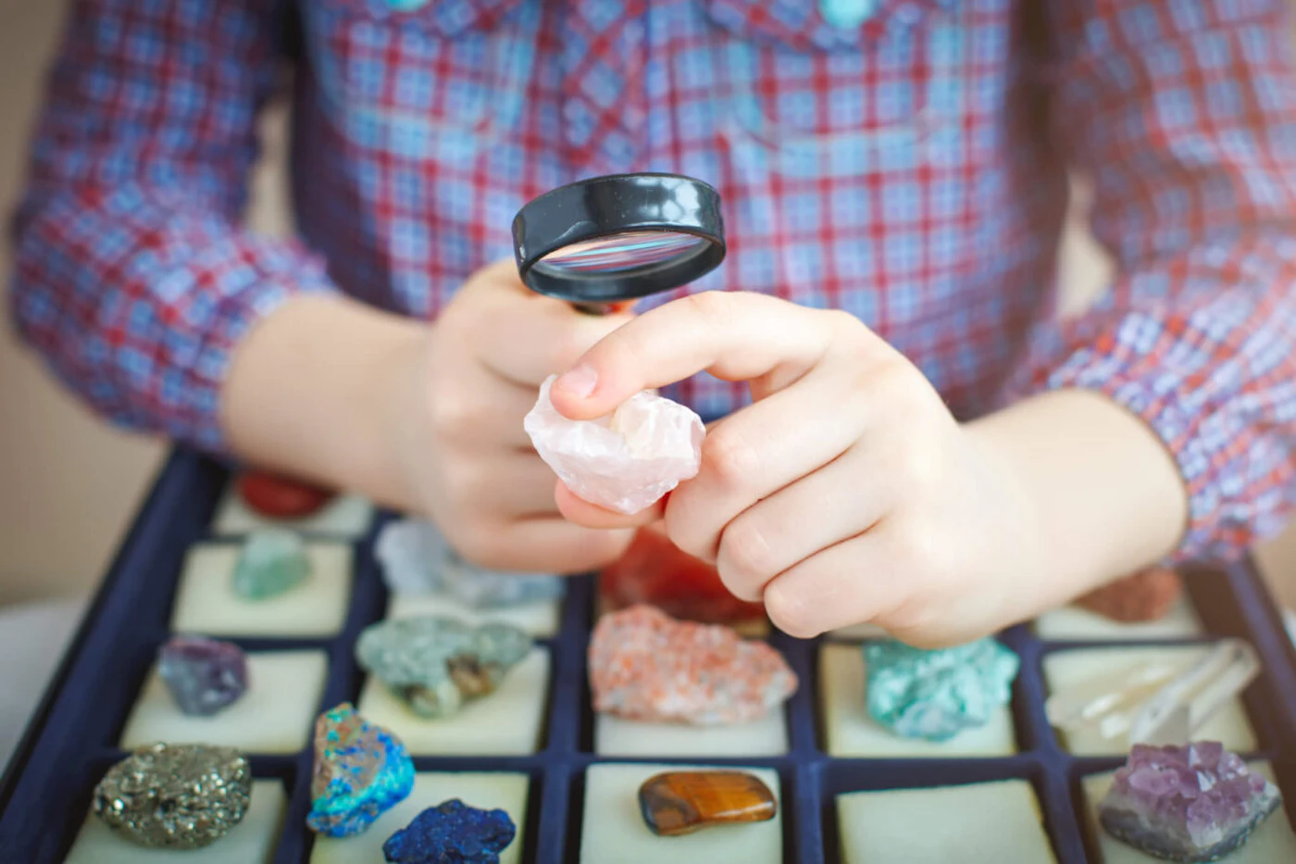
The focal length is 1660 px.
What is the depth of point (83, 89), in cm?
47.8
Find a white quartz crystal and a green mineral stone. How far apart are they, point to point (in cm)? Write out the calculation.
White quartz crystal: pixel (1118, 670), depth ≈ 36.7 cm
Green mineral stone: pixel (440, 659), depth ≈ 35.9 cm
Offset in the image plane ≈ 14.9 cm
Depth offset = 36.7 − 35.9 = 0.8 cm
Total distance = √(offset in the image plane² + depth offset²) = √(14.9² + 0.8²) = 14.9 cm
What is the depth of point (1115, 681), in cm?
36.3
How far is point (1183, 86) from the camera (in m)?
0.436
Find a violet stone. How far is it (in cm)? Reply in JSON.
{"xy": [1186, 802], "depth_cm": 32.1}
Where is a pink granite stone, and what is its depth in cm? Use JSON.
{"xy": [683, 670], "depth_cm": 35.6}
